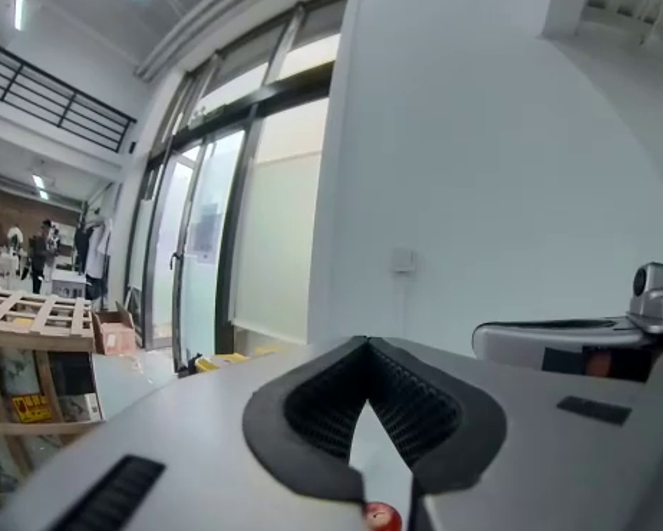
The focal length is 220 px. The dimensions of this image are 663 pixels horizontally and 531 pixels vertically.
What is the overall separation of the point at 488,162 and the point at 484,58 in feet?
1.974

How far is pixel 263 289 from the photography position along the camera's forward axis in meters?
1.444

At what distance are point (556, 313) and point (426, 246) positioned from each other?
0.502 m

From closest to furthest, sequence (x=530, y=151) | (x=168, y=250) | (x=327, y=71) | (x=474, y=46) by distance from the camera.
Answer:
(x=530, y=151) < (x=474, y=46) < (x=327, y=71) < (x=168, y=250)

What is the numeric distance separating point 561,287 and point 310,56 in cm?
250.2

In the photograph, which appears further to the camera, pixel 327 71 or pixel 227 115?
pixel 227 115

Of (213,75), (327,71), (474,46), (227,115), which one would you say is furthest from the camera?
(213,75)

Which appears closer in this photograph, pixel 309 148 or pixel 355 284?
pixel 355 284

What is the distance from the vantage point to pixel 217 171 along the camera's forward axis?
179.6 cm

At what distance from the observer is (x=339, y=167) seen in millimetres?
854

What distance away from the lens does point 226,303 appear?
5.062 ft

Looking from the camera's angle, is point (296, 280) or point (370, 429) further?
point (296, 280)

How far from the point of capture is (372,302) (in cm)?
76.7

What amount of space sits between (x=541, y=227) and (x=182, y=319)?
8.457ft

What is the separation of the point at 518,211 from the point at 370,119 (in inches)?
28.02

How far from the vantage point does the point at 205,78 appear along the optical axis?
2.381m

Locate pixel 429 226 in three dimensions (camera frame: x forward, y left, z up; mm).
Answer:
(690, -339, 132)

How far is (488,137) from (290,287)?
50.11 inches

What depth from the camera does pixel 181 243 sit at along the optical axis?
6.156ft

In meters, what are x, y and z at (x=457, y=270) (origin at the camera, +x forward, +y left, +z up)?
(0.646, -0.412, -0.026)

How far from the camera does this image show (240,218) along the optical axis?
1590mm

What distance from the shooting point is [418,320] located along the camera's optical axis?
69.5 centimetres

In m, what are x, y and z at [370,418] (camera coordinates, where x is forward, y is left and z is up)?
(0.602, -0.105, -0.471)
